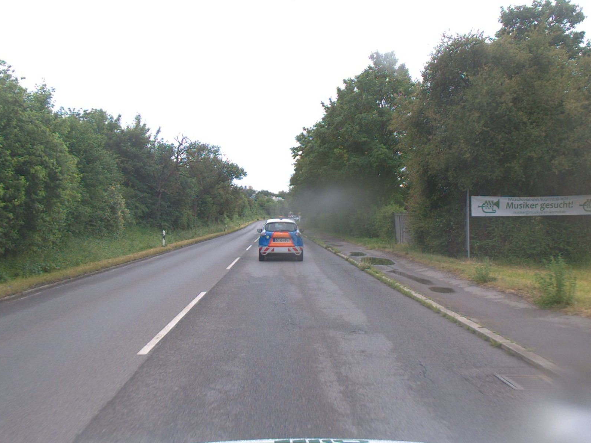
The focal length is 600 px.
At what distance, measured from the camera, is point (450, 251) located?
22.7 m

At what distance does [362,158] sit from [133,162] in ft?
60.5

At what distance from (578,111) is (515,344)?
1404 centimetres

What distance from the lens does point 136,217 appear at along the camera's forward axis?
47.0 m

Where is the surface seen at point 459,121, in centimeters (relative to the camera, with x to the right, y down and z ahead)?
(573, -334, 2084)

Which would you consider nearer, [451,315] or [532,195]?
[451,315]

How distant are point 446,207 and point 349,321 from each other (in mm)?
15323

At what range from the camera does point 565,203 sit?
2099 cm

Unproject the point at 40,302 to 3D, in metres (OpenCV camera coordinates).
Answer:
(-5.53, 1.67, 12.92)

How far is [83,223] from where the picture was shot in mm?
32180

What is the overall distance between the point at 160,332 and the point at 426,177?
52.2ft

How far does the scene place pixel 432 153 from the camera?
20.4 meters

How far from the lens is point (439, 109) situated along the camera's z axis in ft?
69.6

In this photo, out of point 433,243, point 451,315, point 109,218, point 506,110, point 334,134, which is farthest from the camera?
point 334,134

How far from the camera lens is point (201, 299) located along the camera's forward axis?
470 inches

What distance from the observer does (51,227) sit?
18979 millimetres

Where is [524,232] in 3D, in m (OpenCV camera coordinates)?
(8.19, 0.38, 21.41)

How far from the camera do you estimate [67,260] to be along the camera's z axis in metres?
23.2

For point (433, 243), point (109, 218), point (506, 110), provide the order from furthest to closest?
point (109, 218)
point (433, 243)
point (506, 110)

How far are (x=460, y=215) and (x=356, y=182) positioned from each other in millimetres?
26688

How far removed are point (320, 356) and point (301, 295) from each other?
5653 millimetres

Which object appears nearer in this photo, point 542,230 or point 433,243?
point 542,230
